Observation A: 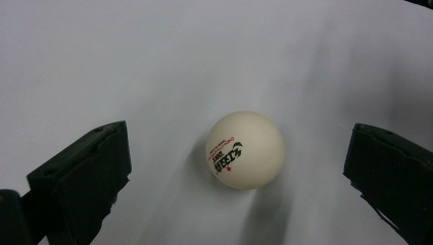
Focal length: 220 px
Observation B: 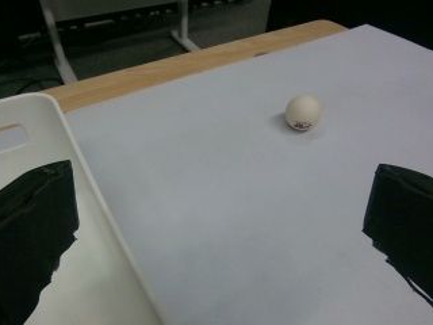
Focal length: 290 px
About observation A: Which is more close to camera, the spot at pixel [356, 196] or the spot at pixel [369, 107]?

the spot at pixel [356, 196]

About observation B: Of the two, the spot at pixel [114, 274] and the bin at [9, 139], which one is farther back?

the bin at [9, 139]

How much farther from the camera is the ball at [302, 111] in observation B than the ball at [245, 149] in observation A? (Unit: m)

0.241 m

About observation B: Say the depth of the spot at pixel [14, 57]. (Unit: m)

1.536 m

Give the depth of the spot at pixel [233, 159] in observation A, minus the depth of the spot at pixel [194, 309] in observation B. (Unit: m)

-0.111 m

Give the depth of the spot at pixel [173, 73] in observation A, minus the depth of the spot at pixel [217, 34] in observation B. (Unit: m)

-1.858 m

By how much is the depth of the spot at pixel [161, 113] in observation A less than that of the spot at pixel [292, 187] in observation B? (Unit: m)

0.153 m

